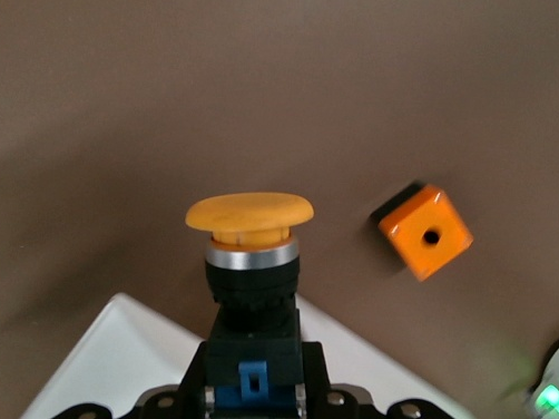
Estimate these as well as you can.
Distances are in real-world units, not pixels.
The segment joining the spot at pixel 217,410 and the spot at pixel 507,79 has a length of 51 centimeters.
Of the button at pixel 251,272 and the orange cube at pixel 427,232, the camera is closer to the button.
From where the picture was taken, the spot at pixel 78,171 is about 47 centimeters away.
